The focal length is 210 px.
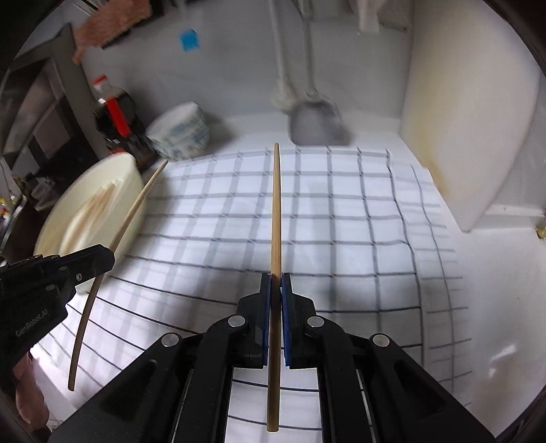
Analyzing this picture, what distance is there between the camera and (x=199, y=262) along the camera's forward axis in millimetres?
236

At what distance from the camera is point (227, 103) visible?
0.362 meters

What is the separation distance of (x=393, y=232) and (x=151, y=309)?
0.300 metres

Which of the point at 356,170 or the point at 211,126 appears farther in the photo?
the point at 211,126

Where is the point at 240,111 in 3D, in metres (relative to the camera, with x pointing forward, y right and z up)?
(0.378, -0.070, 0.249)

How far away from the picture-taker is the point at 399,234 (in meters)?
0.214

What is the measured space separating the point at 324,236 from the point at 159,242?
0.219m

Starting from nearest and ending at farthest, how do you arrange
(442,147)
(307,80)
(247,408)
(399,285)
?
(247,408) → (399,285) → (442,147) → (307,80)

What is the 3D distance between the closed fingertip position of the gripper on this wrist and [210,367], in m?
0.078

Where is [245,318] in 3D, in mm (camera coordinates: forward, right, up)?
(81, -12, -35)

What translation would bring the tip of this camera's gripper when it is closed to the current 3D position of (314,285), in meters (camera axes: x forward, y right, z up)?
(0.073, 0.039, -0.016)

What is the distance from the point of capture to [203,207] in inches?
11.41

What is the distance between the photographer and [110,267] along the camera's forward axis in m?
0.123

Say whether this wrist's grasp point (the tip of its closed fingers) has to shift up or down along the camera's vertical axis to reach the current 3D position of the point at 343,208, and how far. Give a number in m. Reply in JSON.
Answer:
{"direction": "up", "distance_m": 0.068}

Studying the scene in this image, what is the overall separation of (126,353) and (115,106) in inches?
16.41

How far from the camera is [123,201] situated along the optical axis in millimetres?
228

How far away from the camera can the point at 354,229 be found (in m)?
0.232

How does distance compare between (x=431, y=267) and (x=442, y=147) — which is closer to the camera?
(x=431, y=267)

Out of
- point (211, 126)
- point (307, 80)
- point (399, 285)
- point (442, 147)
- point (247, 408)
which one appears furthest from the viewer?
point (211, 126)

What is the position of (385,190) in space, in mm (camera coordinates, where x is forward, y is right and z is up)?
(260, 155, 59)

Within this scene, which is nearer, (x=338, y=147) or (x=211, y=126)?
(x=338, y=147)

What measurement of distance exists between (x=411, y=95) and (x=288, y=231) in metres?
0.349

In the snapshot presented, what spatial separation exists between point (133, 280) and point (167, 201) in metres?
0.143

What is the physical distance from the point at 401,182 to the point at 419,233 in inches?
3.34

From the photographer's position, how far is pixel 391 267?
19.4cm

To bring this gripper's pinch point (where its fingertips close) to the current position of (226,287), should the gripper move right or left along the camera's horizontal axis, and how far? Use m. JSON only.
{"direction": "left", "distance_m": 0.051}

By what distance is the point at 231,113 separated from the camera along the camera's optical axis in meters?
0.382
